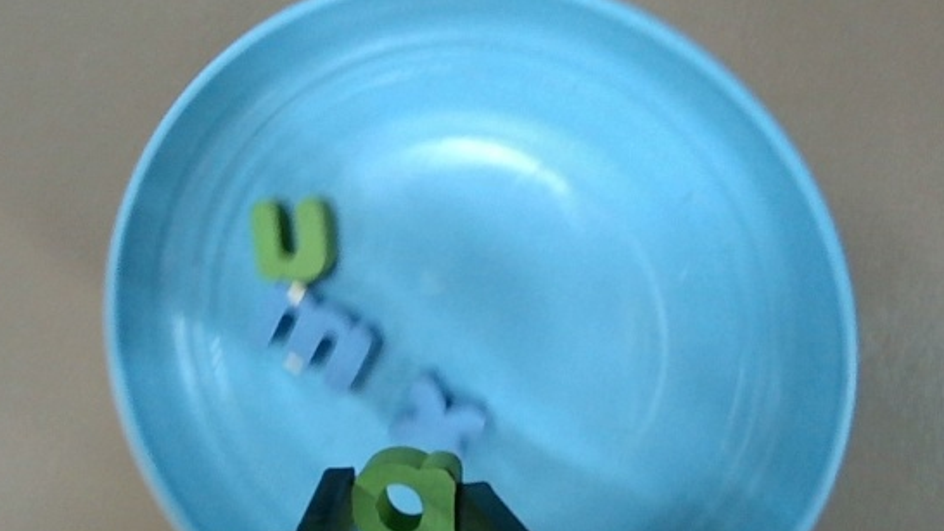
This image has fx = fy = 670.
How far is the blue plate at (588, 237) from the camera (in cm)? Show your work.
Actual span ≈ 19.0 cm
Edges: (110, 259), (848, 282)
Span in pixels = sqrt((848 - 110)^2 + (282 - 259)^2) = 738 px
Depth = focal length * actual span / span in pixels = 670 * 19.0 / 738 = 17.2 cm
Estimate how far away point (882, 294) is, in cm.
17.6
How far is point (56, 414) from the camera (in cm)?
23.9
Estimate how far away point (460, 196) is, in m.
0.187
